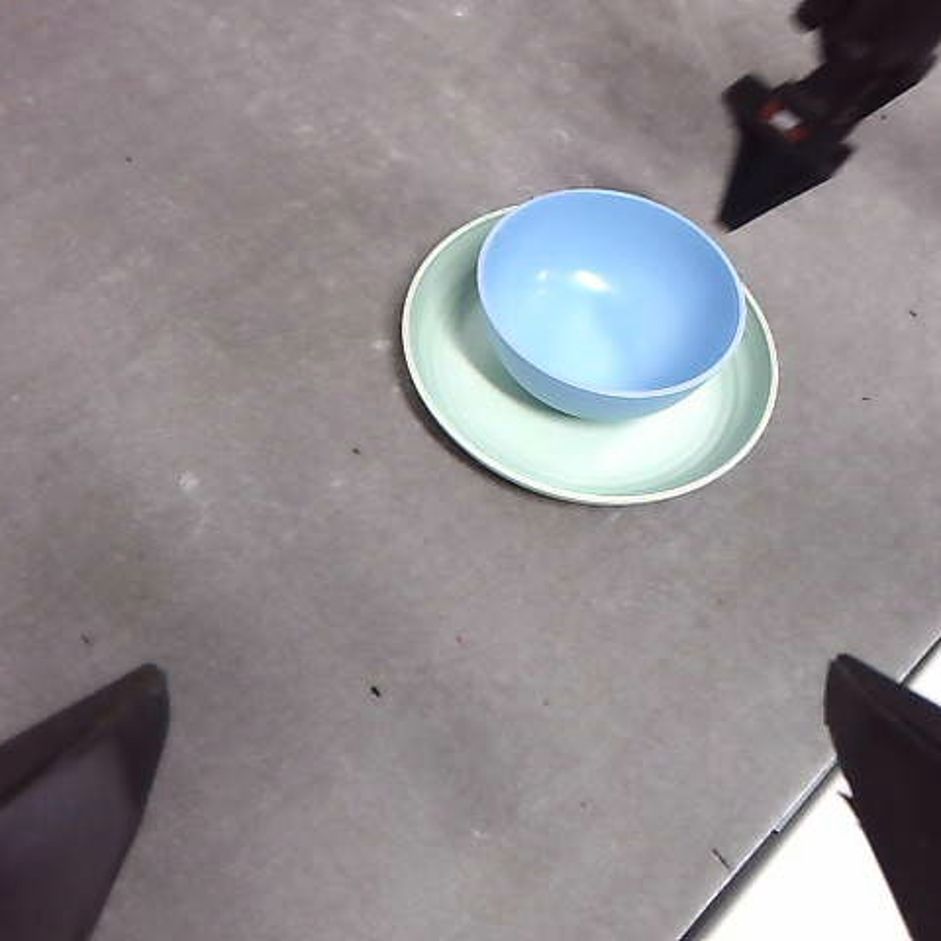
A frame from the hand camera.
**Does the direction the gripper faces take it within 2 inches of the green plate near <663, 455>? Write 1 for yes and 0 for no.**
0

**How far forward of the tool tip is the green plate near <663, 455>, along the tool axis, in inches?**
12.9 inches.

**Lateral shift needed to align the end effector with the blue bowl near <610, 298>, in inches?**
Should be 2.4 inches to the right.

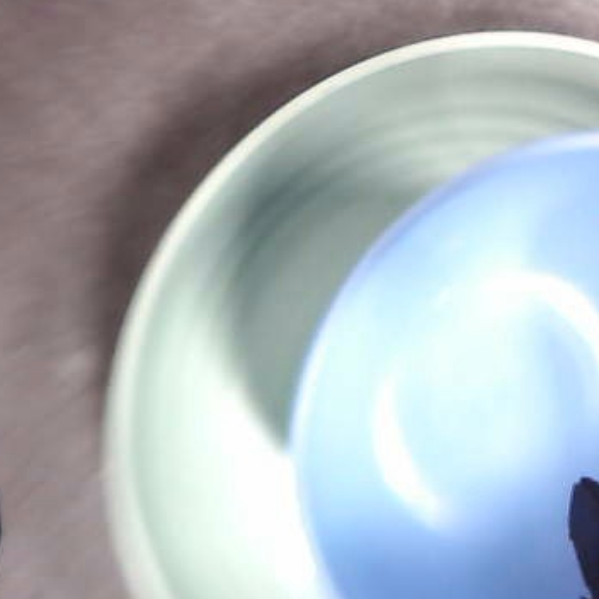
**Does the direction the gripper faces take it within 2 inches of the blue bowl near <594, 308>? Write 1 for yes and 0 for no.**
0

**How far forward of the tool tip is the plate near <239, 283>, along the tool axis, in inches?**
3.3 inches.

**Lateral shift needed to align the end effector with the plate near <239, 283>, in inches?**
Should be 0.5 inches to the left.

